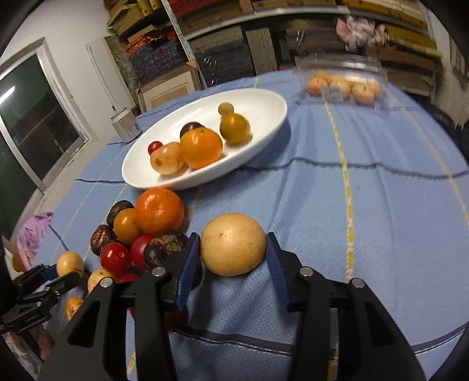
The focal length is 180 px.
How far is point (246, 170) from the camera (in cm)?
19.6
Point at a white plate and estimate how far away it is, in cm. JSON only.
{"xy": [263, 107], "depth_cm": 25.8}
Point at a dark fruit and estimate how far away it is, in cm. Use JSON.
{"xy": [122, 204], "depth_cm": 19.4}
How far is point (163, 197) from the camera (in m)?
0.149
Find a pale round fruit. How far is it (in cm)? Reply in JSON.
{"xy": [233, 240], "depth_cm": 11.2}
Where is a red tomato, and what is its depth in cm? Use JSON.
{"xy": [114, 257], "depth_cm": 12.2}
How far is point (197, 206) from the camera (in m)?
0.183
